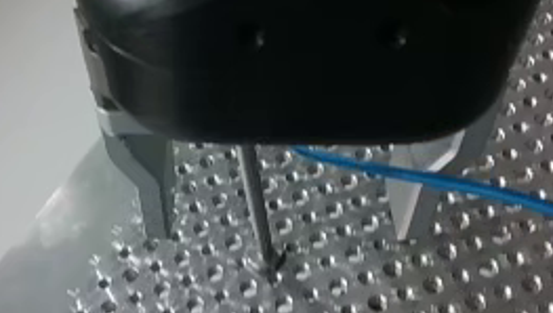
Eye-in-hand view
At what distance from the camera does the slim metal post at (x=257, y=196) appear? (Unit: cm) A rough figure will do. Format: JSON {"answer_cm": 28}
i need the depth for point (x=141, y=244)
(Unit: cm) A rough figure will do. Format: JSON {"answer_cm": 34}
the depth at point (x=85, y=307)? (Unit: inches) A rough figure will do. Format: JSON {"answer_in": 13}
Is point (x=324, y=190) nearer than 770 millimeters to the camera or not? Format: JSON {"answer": true}
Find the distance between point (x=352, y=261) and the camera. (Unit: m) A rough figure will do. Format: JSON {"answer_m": 0.32}
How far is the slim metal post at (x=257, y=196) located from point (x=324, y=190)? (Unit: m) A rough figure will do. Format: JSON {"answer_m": 0.08}
